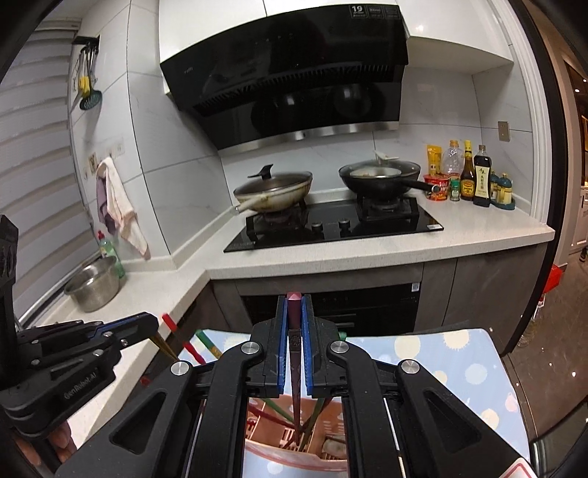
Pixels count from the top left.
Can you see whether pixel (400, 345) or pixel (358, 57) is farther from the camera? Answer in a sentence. For pixel (400, 345) versus pixel (358, 57), the deeper object is pixel (358, 57).
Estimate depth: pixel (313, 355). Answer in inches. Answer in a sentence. The camera is separated from pixel (313, 355) by 2.9 inches.
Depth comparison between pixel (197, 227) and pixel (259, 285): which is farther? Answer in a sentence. Between pixel (197, 227) and pixel (259, 285), the one lying at greater depth is pixel (197, 227).
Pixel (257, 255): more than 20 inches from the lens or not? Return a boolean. true
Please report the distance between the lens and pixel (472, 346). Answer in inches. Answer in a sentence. From where the picture was taken, pixel (472, 346) is about 12.3 inches away.
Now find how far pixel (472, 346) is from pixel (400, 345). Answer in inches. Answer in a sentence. The Euclidean distance from pixel (400, 345) to pixel (472, 346) measures 6.2 inches.
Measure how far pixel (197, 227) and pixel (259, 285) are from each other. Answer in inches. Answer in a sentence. The distance of pixel (197, 227) from pixel (259, 285) is about 16.2 inches.
